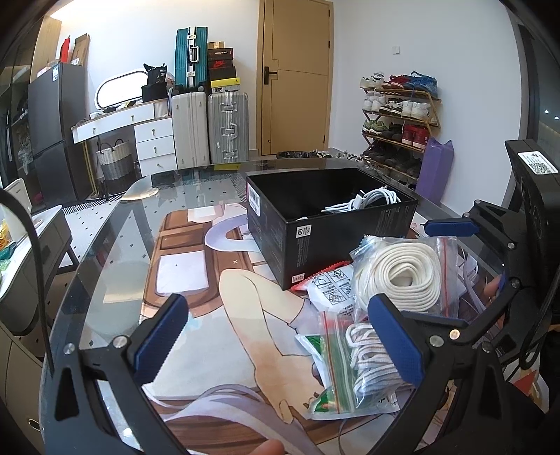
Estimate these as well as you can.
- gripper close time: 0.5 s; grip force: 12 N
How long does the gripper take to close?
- The gripper takes 0.5 seconds to close.
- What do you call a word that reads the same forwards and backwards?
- A palindrome
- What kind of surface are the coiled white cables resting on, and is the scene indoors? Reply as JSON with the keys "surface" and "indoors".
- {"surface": "glossy tabletop", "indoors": true}
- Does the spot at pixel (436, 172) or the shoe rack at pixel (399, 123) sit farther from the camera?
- the shoe rack
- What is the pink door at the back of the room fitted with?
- The door is brown, with a dark handle.
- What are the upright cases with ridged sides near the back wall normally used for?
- Packing belongings for travel
